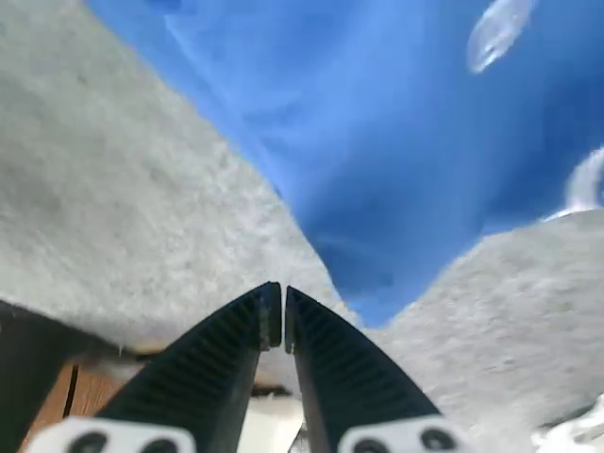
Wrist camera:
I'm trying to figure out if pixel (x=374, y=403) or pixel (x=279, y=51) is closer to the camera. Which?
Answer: Pixel (x=374, y=403)
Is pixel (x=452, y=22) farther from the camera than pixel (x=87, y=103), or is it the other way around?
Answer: Pixel (x=87, y=103)
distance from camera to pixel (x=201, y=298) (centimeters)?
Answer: About 20.4 cm
